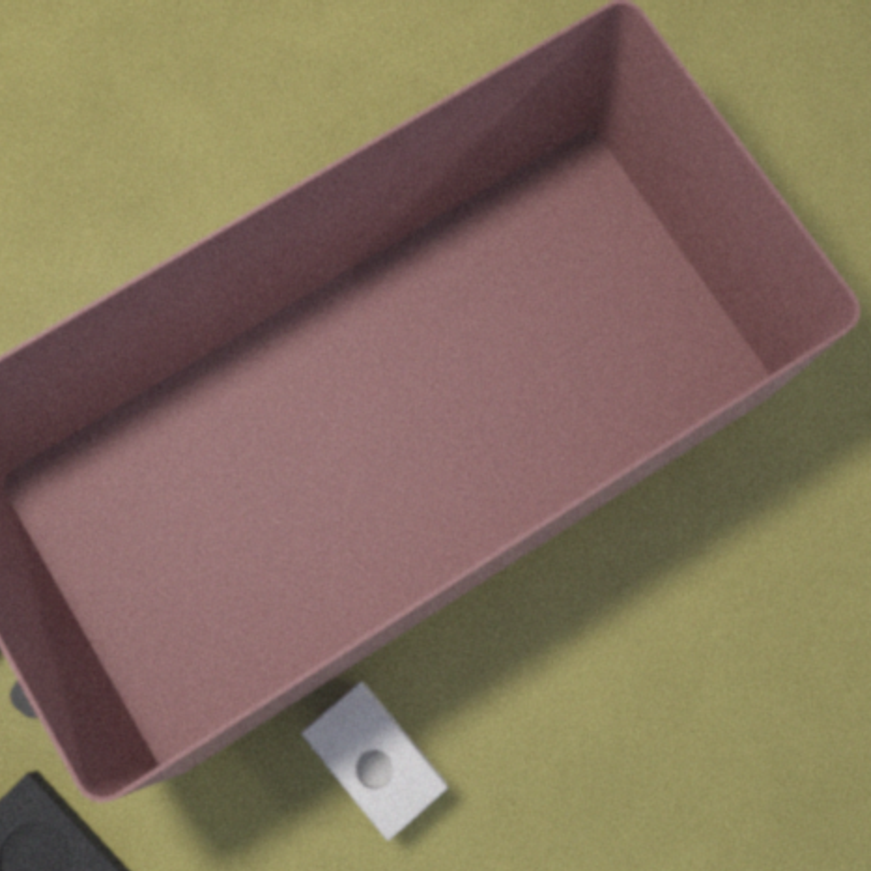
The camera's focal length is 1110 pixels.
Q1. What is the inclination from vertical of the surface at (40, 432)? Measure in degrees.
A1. 0 degrees

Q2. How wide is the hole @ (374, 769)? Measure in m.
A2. 0.018 m

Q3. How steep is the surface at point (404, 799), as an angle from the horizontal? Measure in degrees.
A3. 0 degrees

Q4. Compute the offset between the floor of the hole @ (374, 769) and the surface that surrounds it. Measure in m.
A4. 0.016 m

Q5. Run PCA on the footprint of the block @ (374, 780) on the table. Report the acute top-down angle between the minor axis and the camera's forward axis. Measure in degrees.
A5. 49 degrees

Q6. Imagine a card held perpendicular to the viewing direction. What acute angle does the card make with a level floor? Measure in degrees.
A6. 12 degrees

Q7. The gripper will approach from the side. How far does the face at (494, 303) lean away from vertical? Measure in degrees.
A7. 90 degrees

